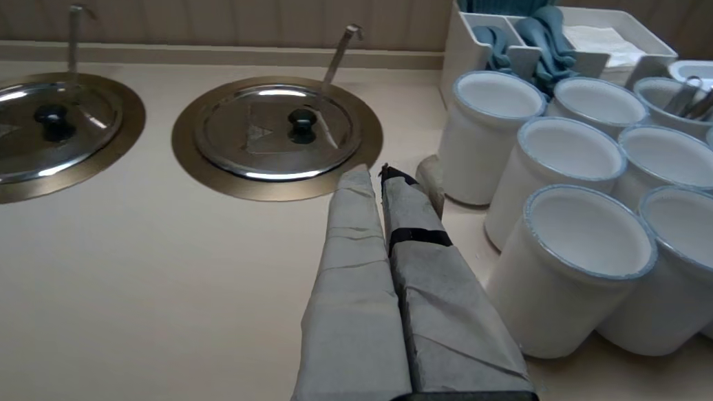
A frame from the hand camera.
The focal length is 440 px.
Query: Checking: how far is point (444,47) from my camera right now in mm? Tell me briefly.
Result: Close to 852 mm.
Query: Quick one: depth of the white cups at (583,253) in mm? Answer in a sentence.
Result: It's about 389 mm away.
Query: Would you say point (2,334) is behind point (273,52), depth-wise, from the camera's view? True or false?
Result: false
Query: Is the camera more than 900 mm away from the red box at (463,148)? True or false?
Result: I'd need a view that shows the red box, and this one doesn't.
